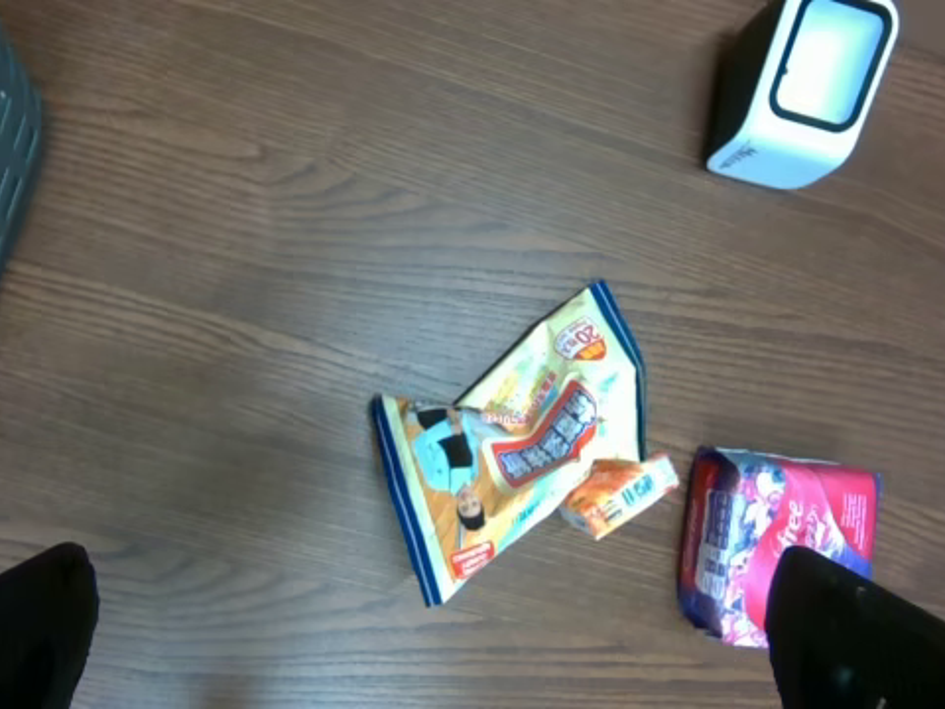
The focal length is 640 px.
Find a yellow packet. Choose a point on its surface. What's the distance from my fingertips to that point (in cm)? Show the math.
Where the fingertips would meet: pixel (416, 582), depth ≈ 9.5 cm
Yellow packet: pixel (491, 455), depth ≈ 42.1 cm
Ahead = object depth - fingertip depth = 42.1 - 9.5 = 32.6 cm
Right of the fingertips ≈ 4.6 cm
Down from the fingertips ≈ 3.2 cm
Total distance = √(ahead² + right² + down²) = √(32.6² + 4.6² + 3.2²) = 33.1 cm
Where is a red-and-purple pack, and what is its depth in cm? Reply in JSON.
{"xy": [770, 503], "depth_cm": 44.0}
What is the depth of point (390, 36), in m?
0.468
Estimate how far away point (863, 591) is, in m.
0.077
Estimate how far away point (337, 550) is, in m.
0.447
